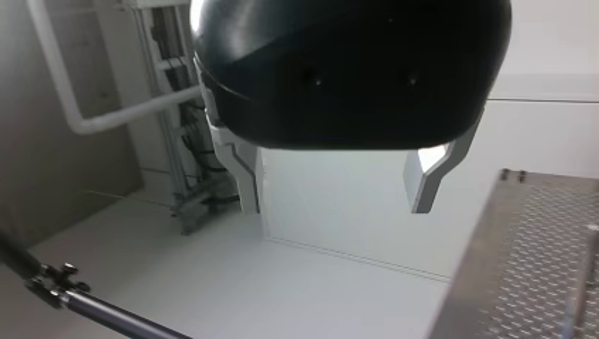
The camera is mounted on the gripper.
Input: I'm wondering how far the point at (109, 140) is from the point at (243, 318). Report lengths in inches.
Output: about 57.8 in
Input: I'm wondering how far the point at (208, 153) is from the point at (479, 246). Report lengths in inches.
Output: about 65.5 in
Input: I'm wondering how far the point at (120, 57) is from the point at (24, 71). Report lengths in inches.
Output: about 18.0 in
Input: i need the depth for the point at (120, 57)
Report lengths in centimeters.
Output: about 229.5 cm
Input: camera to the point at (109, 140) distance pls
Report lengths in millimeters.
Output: about 2435 mm
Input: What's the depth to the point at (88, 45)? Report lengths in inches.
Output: about 87.8 in
